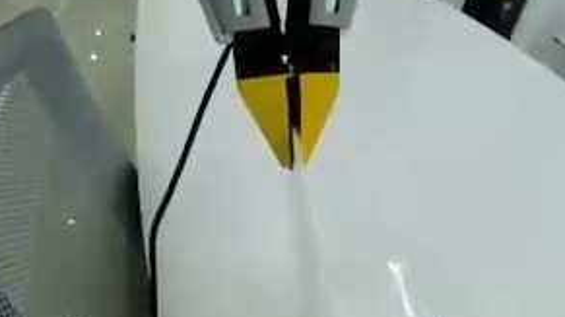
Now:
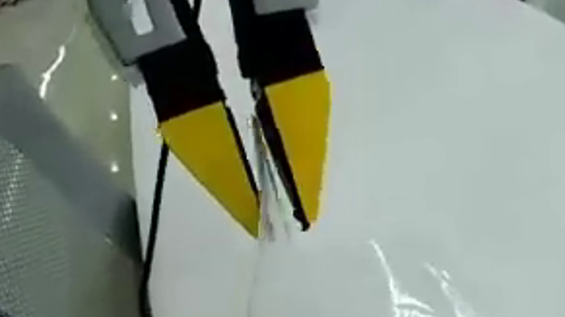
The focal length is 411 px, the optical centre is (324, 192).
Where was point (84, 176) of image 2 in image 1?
[96, 135]
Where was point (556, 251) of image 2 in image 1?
[520, 269]
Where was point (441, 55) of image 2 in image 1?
[429, 81]
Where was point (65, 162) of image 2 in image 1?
[78, 120]
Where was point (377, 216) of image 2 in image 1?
[363, 216]
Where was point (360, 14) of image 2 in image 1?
[356, 31]
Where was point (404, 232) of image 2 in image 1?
[386, 234]
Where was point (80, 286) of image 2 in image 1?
[81, 242]
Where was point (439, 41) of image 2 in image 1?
[428, 68]
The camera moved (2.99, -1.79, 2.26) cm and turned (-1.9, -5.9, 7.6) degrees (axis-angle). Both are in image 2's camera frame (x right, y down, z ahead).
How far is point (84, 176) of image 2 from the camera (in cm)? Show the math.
Same point in image 1: (96, 135)
Lens distortion: too large to triangulate
Depth by eye ≈ 28.6 cm
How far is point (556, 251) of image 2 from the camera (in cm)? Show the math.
Same point in image 1: (520, 269)
Lens distortion: too large to triangulate
Depth by eye ≈ 32.7 cm
